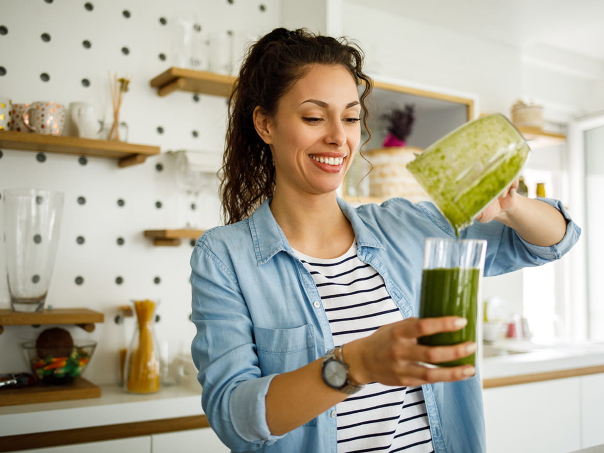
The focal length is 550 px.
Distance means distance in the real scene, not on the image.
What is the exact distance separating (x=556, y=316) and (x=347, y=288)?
3.46 meters

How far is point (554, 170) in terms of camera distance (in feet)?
13.1

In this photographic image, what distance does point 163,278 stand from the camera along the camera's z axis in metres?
2.19

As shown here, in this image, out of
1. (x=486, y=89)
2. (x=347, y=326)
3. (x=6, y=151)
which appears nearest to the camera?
(x=347, y=326)

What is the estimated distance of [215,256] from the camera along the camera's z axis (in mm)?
1061

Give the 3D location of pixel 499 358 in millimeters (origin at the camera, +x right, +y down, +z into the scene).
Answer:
(905, 606, 2509)

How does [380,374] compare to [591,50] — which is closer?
[380,374]

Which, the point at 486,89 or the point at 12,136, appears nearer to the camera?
the point at 12,136

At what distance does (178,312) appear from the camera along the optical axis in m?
2.22

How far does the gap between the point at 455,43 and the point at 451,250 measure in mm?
2766

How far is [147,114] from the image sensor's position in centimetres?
218

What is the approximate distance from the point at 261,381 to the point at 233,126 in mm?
710

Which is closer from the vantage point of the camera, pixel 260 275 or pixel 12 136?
pixel 260 275

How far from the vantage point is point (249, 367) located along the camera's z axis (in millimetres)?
938

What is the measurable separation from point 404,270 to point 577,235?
1.21 ft

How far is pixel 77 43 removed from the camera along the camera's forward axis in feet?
6.79

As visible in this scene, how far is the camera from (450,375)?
67 centimetres

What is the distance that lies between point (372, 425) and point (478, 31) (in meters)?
2.74

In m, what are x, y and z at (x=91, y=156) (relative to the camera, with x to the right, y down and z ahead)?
(-0.78, -0.26, 2.07)

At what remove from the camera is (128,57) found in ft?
7.07

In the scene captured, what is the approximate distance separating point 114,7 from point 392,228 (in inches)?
60.9

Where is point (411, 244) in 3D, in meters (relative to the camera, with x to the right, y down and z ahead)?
(0.24, 0.04, 1.21)

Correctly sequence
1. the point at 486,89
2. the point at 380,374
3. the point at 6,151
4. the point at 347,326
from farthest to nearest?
the point at 486,89
the point at 6,151
the point at 347,326
the point at 380,374
